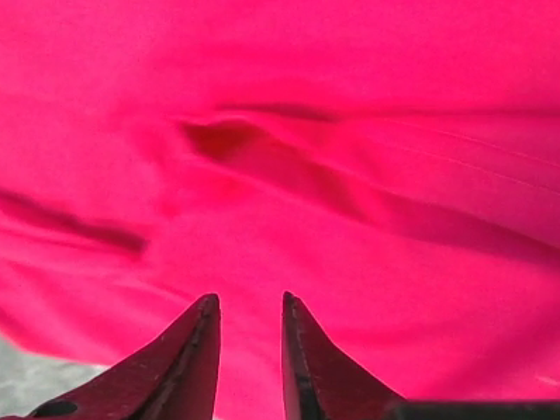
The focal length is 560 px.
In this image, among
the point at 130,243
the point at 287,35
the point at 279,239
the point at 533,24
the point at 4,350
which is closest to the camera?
the point at 533,24

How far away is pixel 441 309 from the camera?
0.591 feet

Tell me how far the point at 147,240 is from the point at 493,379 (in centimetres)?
13.7

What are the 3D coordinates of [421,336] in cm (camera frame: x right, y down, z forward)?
(4.8, 4.3, 18.7)

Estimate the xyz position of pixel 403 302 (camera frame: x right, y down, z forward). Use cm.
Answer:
(4.1, 3.1, 18.5)

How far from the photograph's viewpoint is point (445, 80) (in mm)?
154

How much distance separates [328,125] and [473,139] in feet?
0.142

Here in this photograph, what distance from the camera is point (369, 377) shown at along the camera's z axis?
88mm

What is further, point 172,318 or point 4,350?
point 4,350

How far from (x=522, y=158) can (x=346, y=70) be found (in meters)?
0.055

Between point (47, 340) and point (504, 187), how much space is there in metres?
0.222

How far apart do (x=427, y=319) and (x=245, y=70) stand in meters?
0.100

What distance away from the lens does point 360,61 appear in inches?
6.40

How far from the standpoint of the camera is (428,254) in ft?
0.572

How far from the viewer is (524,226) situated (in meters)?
0.161

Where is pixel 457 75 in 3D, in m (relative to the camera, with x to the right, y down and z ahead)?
(0.048, -0.037, 0.153)

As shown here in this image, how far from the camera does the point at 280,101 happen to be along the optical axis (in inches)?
6.96

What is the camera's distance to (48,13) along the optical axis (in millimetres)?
199

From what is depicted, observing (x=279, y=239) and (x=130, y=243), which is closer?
(x=279, y=239)

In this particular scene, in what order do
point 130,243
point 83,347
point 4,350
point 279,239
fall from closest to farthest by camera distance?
point 279,239 < point 130,243 < point 83,347 < point 4,350

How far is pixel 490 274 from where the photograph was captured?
169 millimetres

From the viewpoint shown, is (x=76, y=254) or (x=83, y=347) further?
(x=83, y=347)

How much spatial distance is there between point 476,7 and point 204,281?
0.129 m
